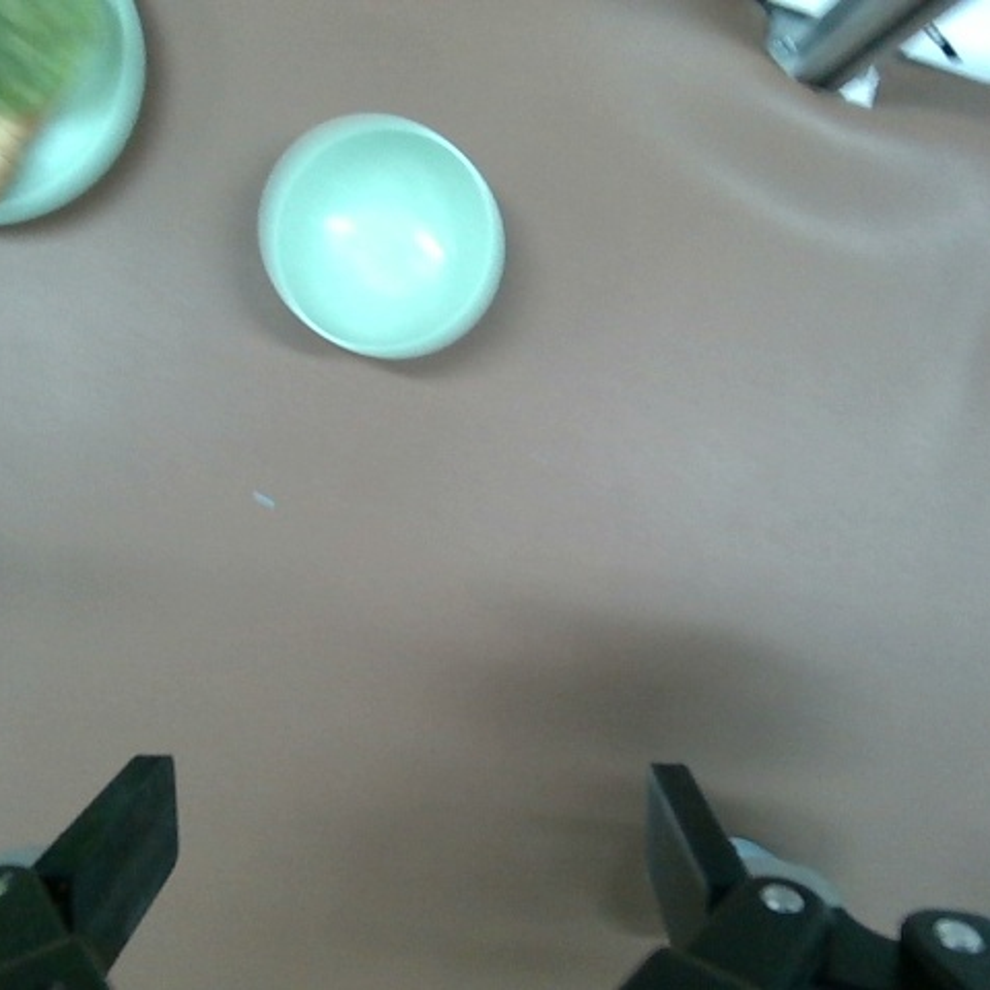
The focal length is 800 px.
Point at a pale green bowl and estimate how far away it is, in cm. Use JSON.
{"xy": [380, 221], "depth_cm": 50.0}
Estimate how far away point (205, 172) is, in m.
0.50
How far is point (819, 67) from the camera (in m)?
0.52
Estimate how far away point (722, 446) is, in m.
0.55
